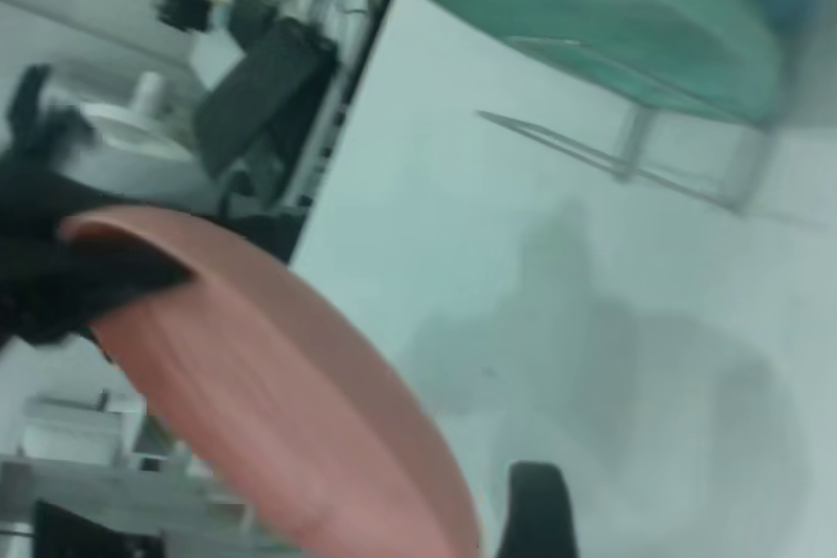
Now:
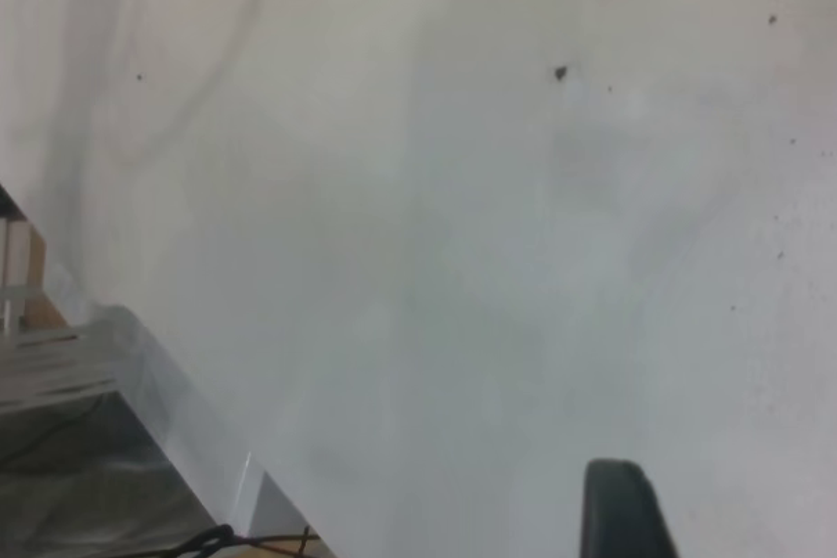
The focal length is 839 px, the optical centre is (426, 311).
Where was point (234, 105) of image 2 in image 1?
[581, 424]
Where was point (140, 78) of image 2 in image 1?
[486, 372]
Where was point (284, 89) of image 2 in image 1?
[640, 425]
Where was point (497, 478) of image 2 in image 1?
out of view
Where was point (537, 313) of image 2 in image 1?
out of view
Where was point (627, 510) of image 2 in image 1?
on the gripper
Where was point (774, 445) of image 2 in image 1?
out of view
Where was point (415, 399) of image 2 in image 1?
out of view
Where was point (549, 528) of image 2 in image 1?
out of view
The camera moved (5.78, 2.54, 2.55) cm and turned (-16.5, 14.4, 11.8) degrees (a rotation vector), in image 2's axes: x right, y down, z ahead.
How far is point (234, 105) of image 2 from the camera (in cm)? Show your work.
In image 1: (581, 424)
Lens distortion: small
Without the rotation = (581, 424) rotated by (16.5, -14.4, -11.8) degrees = (363, 169)
Disparity in x = 363 - 234 = 129 px
Pixels from centre = 363 - 426 = -63 px
Depth = (focal length × move right - pixels from centre × move ahead) / disparity = (839 × 5.78 - (-63) × 2.55) / 129 = (4849.42 - (-160.65)) / 129 = 5010.07 / 129 = 38.8 cm
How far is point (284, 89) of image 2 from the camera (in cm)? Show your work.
In image 1: (640, 425)
Lens distortion: small
Without the rotation = (640, 425) rotated by (16.5, -14.4, -11.8) degrees = (419, 159)
Disparity in x = 419 - 284 = 135 px
Pixels from centre = 419 - 426 = -7 px
Depth = (focal length × move right - pixels from centre × move ahead) / disparity = (839 × 5.78 - (-7) × 2.55) / 135 = (4849.42 - (-17.85)) / 135 = 4867.27 / 135 = 36.1 cm
